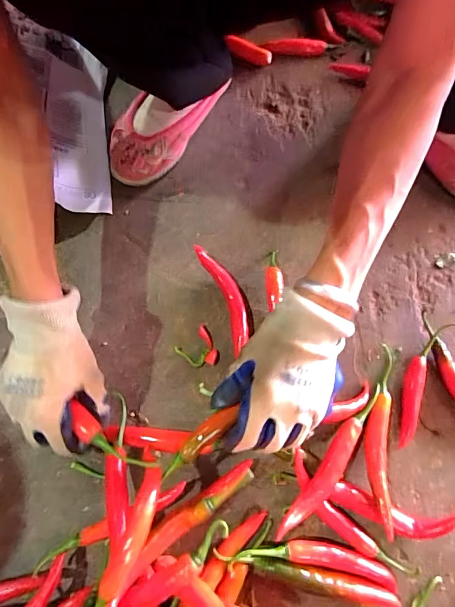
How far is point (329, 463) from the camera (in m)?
0.364
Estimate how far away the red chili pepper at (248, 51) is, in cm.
56.3
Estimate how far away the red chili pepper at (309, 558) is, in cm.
36.1
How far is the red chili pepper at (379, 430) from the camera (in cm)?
39.2
